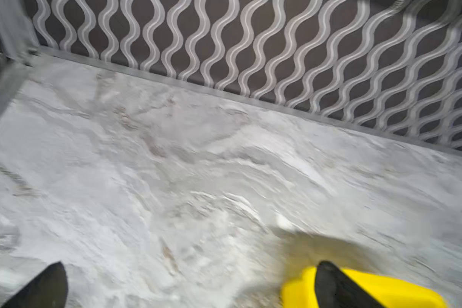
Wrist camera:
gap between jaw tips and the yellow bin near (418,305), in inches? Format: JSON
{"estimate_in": 15.2}
